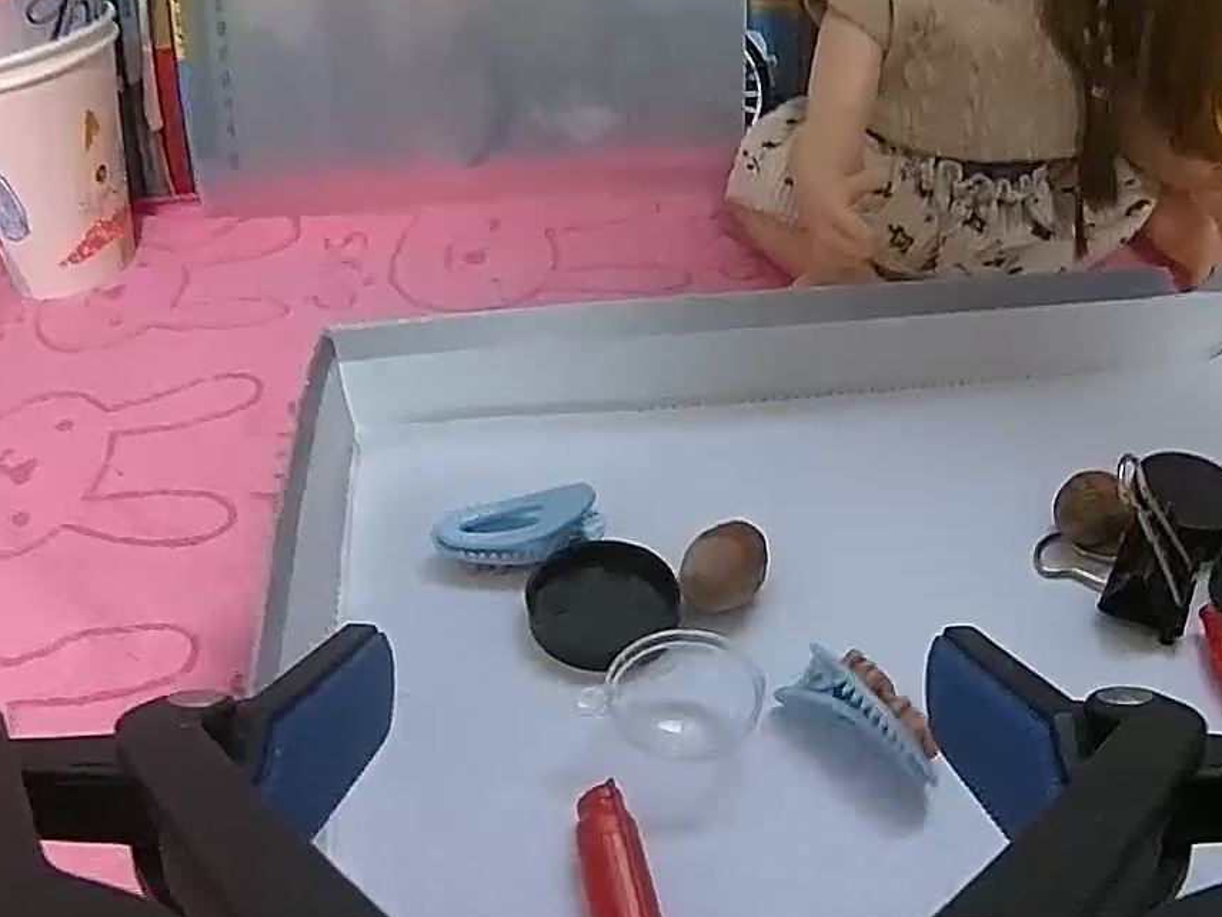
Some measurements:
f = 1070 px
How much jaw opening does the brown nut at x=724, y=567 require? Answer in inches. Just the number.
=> 0.8
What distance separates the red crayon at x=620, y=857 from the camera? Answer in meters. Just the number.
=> 0.172
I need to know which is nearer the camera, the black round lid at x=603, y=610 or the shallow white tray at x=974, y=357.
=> black round lid
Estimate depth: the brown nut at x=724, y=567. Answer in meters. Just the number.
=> 0.225
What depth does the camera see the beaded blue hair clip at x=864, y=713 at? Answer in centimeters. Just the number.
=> 19.7
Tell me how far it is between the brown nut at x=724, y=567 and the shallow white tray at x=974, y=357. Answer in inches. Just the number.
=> 4.7
